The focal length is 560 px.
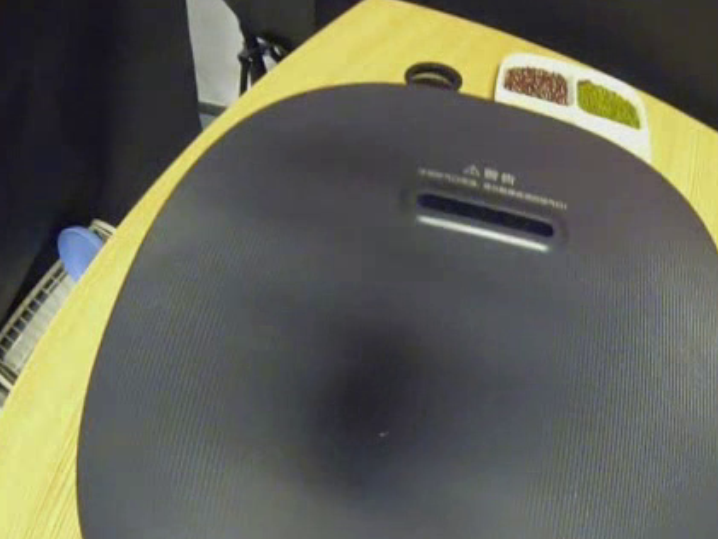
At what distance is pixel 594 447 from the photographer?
0.142 metres

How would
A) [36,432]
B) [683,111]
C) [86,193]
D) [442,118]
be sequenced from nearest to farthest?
[442,118], [36,432], [683,111], [86,193]

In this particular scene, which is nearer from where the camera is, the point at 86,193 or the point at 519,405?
the point at 519,405

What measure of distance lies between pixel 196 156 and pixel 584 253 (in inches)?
14.20

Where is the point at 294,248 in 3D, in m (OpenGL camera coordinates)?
(-0.020, 0.008, -0.169)

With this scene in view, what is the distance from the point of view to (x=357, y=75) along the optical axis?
510 mm

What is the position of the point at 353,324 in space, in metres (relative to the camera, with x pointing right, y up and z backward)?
(-0.002, -0.018, -0.157)

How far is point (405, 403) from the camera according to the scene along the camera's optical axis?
146 millimetres

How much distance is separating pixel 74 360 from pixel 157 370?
24.1 cm

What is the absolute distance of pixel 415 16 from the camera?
0.583 m

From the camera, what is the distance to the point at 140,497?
12.9 centimetres

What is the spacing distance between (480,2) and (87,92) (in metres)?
0.615

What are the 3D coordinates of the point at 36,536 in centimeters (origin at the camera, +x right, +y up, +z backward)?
(-21.6, -17.2, -26.4)

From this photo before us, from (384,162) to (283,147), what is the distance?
3.6 centimetres

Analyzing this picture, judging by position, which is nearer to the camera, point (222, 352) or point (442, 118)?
point (222, 352)

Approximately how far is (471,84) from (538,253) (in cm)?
40.1

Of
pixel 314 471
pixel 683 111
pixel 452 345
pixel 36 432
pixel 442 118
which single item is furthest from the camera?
pixel 683 111

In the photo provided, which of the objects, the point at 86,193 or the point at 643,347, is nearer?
the point at 643,347

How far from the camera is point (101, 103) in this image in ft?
2.754

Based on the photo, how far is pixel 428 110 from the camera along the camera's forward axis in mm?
204

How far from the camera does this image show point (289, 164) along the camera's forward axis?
7.32 inches

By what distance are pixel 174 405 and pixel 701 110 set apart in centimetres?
66.8

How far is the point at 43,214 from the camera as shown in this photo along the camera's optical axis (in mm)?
853
